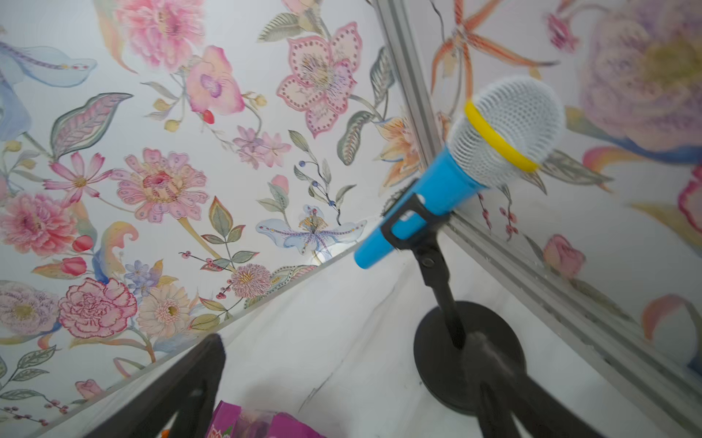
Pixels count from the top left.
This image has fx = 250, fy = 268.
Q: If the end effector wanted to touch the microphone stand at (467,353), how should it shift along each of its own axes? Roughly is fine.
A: 5 centimetres to the right, 0 centimetres down and 0 centimetres forward to reach the microphone stand at (467,353).
